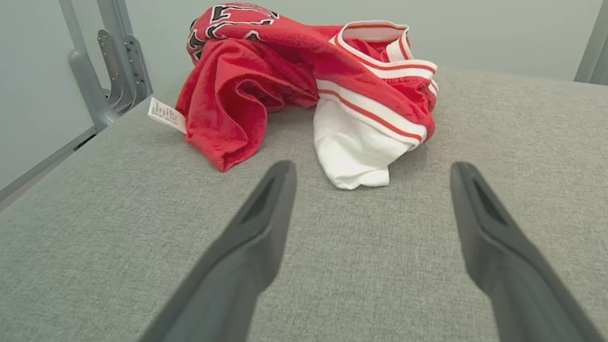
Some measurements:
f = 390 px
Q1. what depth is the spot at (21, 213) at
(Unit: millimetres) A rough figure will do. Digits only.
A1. 266

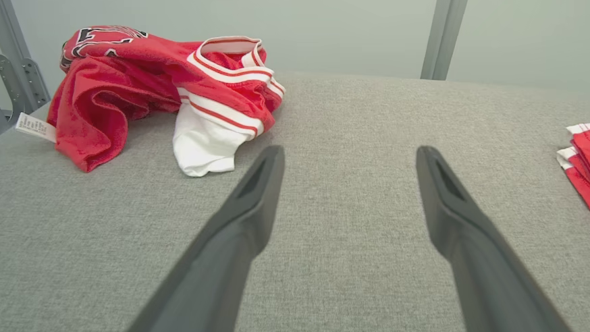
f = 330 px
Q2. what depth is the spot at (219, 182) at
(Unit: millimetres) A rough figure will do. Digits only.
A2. 273

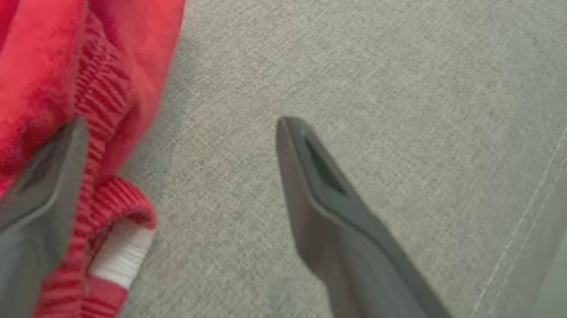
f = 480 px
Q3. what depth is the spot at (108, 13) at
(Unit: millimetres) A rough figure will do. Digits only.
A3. 124

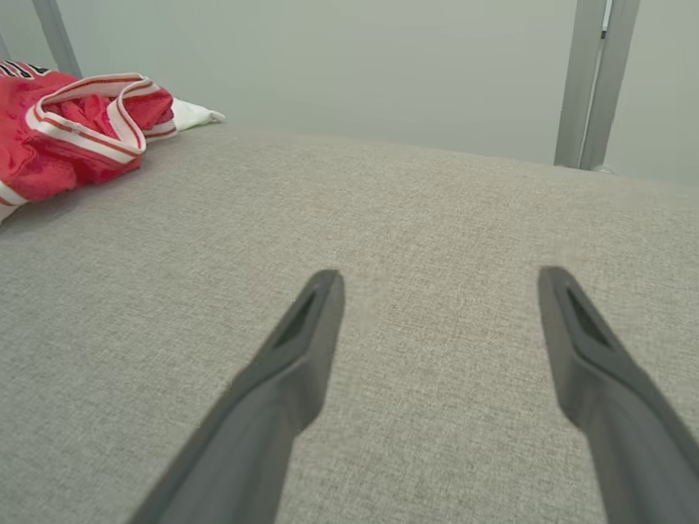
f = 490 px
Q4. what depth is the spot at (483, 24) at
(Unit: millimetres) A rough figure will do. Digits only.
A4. 609

